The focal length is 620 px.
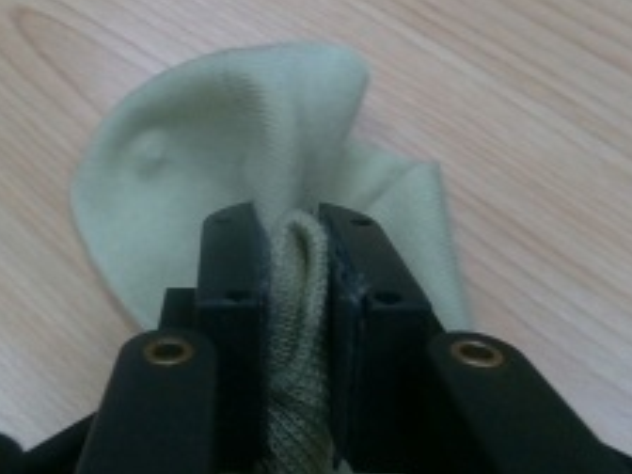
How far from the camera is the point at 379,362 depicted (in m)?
0.076

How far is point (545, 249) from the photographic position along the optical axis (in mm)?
128

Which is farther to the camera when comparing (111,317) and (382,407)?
(111,317)

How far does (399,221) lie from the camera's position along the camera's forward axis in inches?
4.06

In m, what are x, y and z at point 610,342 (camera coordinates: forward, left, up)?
(0.122, -0.053, -0.019)

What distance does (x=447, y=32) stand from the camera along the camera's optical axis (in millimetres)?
146

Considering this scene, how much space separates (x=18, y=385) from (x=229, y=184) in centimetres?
5.2

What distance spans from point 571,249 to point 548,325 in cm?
1.7

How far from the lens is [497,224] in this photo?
0.128m

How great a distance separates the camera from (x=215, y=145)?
97 millimetres

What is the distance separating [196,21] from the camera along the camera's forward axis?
13.9 centimetres

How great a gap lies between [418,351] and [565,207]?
2.79 inches

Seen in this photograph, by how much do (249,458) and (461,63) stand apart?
4.04 inches

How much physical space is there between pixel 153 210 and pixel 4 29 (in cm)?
7.1

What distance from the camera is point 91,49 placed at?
13.2 centimetres

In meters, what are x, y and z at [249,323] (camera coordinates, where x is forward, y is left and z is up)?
(0.074, 0.008, -0.010)

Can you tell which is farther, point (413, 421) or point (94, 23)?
point (94, 23)

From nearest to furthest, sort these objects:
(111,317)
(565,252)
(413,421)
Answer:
(413,421), (111,317), (565,252)

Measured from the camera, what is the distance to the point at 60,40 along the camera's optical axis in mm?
132

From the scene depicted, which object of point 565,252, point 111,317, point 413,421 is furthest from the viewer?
point 565,252

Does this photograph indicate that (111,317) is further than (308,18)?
No

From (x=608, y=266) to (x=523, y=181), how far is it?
0.023 metres

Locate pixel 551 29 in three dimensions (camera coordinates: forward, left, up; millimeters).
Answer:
(151, -54, 48)
